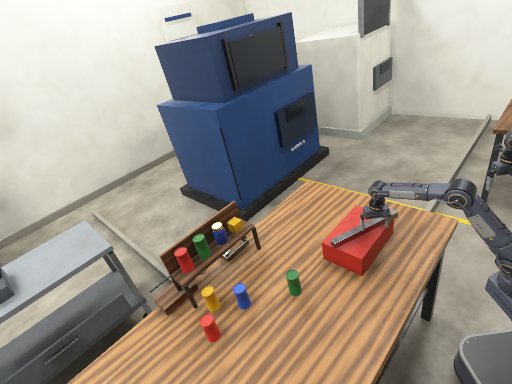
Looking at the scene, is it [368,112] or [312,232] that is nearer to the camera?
[312,232]

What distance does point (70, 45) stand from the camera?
13.574 feet

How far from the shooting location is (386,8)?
419.4 cm

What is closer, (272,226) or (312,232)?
(312,232)

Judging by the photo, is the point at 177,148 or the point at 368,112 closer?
the point at 177,148

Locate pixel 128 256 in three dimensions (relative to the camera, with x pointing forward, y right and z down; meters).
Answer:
(3.331, -1.467, 0.742)

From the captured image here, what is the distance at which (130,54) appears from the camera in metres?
4.729

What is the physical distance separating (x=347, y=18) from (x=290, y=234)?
15.162ft

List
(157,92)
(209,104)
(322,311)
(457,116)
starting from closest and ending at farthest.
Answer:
(322,311)
(209,104)
(457,116)
(157,92)

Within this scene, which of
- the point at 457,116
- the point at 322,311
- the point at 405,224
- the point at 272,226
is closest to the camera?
the point at 322,311

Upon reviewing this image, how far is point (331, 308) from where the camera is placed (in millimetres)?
1302

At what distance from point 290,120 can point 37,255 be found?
283.0cm

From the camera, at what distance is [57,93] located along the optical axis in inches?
163.96

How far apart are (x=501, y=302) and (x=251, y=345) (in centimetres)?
104.9

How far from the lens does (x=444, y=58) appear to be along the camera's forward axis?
4.236 meters

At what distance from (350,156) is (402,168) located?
753 millimetres

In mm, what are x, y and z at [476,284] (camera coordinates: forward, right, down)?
(2176, 1657, 695)

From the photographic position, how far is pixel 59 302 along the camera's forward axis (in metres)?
2.939

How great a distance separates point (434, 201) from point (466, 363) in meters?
1.668

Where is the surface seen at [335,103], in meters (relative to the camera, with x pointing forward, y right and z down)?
(4.598, 1.263, -1.406)

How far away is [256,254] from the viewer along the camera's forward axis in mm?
1687

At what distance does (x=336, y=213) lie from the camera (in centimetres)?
184.5

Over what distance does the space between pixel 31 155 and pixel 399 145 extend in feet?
17.280
